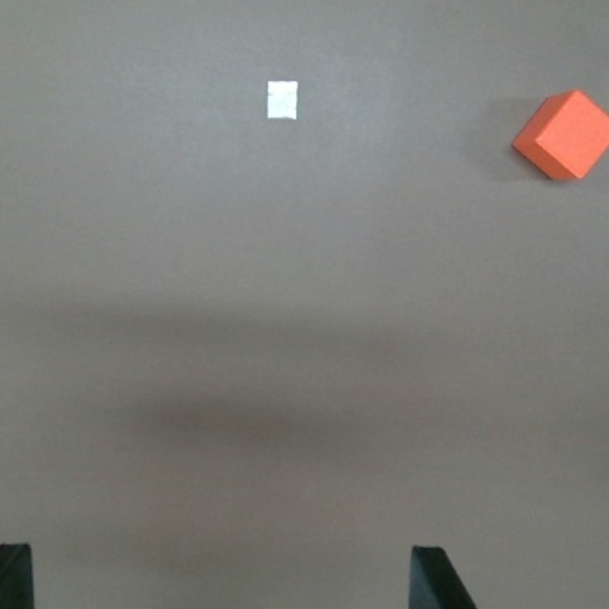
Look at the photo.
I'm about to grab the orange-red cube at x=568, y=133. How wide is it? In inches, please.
Roughly 2.4 in.
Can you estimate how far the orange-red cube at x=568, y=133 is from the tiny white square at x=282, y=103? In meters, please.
They're about 0.224 m apart.
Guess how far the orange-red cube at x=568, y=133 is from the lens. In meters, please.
0.489 m or so.
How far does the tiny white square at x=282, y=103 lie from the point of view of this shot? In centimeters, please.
52.6 cm from the camera.
